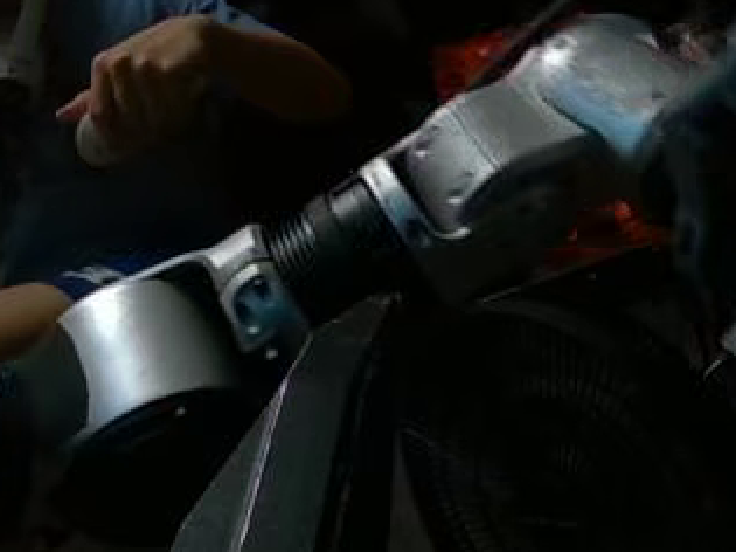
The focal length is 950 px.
Depth to pixel (489, 92), please. Use inches. Number only. 12.0
If I'm looking through this camera, how far away is the person at pixel (106, 1)? Use inches. Number only. 41.3
Distance from the person at pixel (106, 1) to the fan at pixel (596, 539)? Use inches. Number only. 29.4
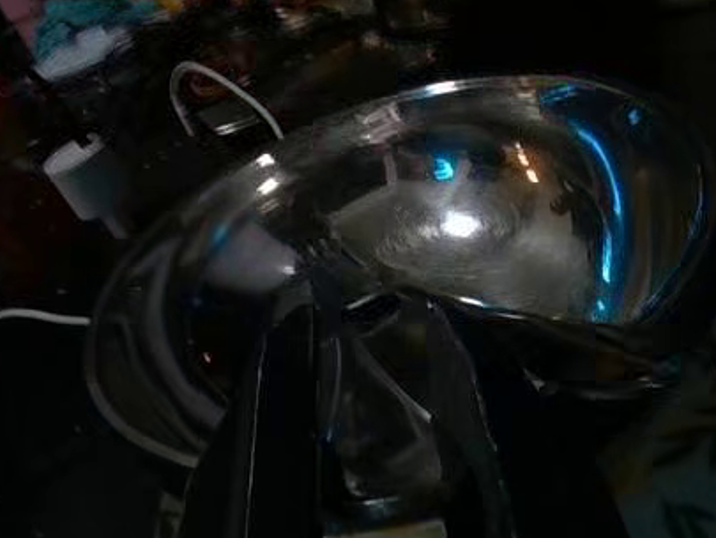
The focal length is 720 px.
Depth to pixel (557, 91), please. Use inches. Number only. 8.3
If I'm looking through this camera, how far away is pixel (110, 161)? Use inches. Number only. 13.9
Distance from pixel (557, 91) to pixel (197, 418)? Use inches. Number only. 5.4
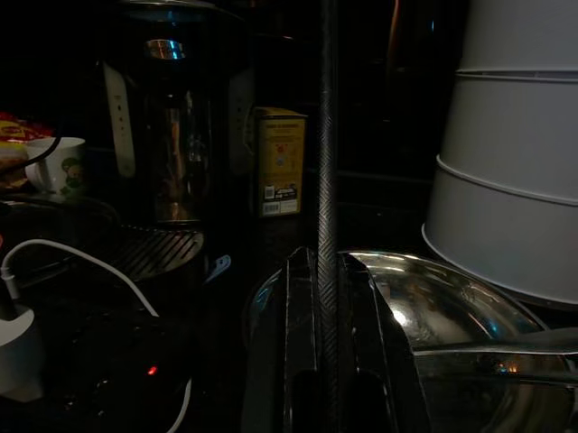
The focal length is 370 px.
Depth to pixel (190, 378), please. Use inches. Number only. 10.1
If I'm looking through this camera, how far away is the bowl at pixel (452, 308)? Use inches. Number only. 9.6
Distance from pixel (192, 103) to pixel (525, 222)? Use inches. Number only. 13.2
